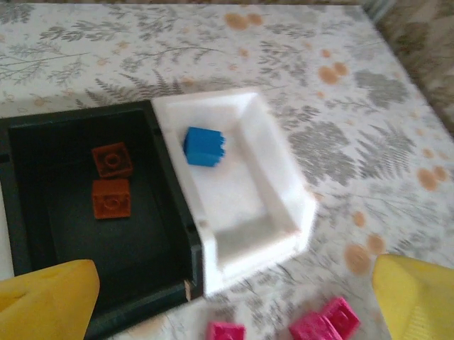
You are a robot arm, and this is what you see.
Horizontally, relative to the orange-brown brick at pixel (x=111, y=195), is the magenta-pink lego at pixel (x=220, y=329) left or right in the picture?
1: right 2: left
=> 1
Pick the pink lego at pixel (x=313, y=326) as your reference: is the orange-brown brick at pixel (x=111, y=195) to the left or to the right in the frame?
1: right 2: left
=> 2
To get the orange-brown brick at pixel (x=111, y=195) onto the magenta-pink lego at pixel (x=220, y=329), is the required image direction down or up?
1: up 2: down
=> 2
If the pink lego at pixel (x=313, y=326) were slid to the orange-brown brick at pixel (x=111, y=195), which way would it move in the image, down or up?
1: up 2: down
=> 1
